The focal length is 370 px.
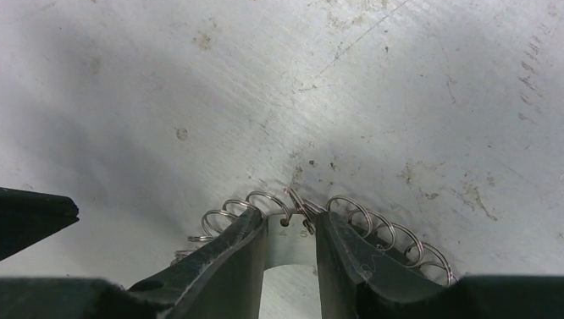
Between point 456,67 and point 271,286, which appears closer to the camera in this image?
point 456,67

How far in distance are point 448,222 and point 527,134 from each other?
0.05 m

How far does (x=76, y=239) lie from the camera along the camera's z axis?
0.777 feet

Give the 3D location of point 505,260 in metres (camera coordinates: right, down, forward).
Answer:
(0.093, 0.042, 0.147)

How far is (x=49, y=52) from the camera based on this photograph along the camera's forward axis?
201 mm

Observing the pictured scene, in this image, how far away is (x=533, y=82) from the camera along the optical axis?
0.416 ft

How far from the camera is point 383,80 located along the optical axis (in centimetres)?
14.5

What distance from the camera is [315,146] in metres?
0.16

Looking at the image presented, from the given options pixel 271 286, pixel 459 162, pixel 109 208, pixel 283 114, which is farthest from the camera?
pixel 109 208

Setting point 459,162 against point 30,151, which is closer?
point 459,162

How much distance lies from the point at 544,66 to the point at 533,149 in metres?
0.03

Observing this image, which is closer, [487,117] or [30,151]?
[487,117]

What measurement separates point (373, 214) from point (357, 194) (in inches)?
0.46

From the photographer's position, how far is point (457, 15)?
0.13 meters

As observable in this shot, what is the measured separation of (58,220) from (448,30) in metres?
0.20

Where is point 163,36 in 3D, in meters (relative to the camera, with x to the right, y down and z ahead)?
(-0.054, -0.057, 0.174)

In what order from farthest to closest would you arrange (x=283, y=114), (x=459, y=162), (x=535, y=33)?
(x=283, y=114) > (x=459, y=162) > (x=535, y=33)

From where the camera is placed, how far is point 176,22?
6.67 inches

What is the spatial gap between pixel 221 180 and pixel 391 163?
83 millimetres

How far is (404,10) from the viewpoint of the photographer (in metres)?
0.14

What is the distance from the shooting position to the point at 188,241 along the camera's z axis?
20.4 centimetres

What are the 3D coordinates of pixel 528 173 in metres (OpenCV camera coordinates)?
(0.094, 0.005, 0.135)

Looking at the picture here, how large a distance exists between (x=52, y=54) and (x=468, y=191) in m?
0.22
